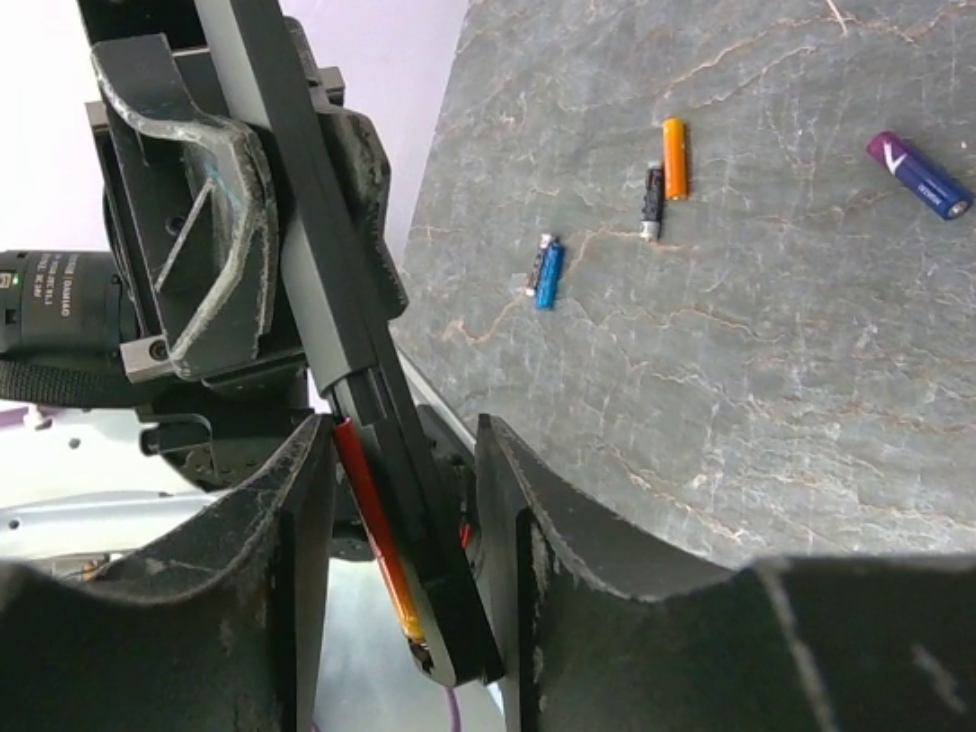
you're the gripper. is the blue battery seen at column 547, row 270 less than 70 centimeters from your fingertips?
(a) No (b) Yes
b

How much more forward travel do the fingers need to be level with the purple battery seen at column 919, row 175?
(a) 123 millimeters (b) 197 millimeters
a

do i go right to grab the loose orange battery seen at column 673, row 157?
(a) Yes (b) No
a

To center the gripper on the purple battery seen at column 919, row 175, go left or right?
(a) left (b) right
b

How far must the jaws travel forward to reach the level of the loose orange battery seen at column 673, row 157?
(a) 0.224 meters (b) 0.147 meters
a

